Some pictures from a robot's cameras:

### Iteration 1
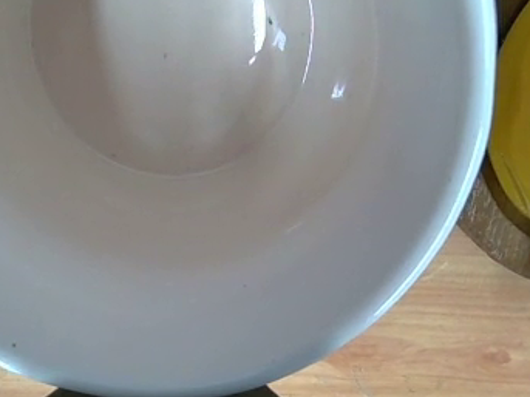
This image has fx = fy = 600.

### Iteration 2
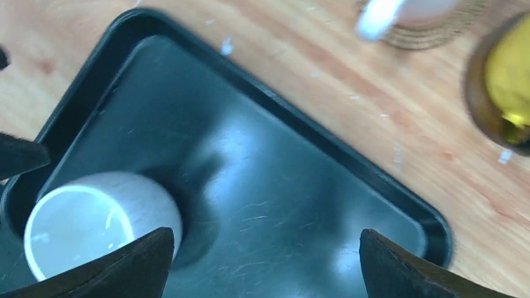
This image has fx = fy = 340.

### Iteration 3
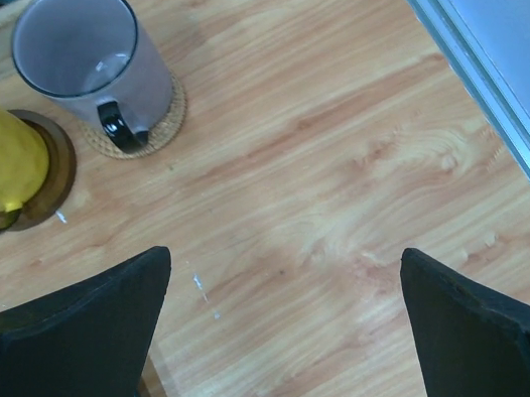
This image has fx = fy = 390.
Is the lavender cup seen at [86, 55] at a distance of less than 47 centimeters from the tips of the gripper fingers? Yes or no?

Yes

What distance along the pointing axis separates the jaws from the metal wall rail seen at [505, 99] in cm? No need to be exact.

Something like 23 centimeters.

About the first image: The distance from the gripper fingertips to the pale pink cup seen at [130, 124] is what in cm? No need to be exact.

5 centimeters from the fingertips.

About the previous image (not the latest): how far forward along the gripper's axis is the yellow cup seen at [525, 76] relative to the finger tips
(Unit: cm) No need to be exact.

Estimated 12 centimeters.

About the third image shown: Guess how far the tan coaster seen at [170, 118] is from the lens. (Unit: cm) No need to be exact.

It's roughly 35 centimeters from the lens.

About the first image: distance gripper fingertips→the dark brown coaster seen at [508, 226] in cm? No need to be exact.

My estimate: 10 centimeters.

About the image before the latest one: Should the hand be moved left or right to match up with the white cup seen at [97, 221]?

Left, I think.

